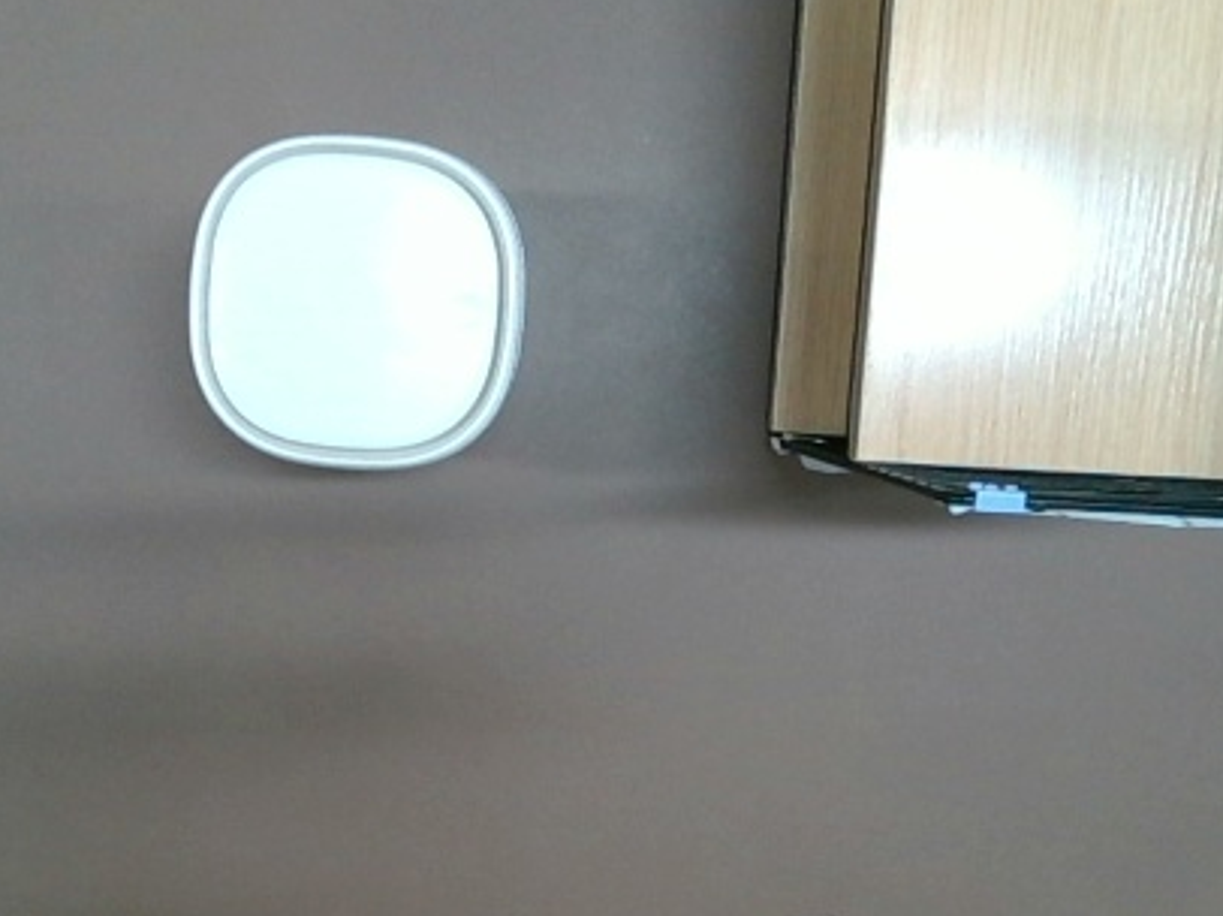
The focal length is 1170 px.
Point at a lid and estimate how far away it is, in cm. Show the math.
Location: (353, 263)
Edges: (191, 302), (522, 302)
Apparent size = 522 - 191 = 331 px
Physical size: about 13.1 cm
Depth = focal length * physical size / apparent size = 1170 * 13.1 / 331 = 46.3 cm
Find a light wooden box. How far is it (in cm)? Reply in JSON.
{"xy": [1064, 179], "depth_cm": 43.0}
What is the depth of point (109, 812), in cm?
62.6
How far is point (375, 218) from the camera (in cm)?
45.2
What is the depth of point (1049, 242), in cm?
43.3
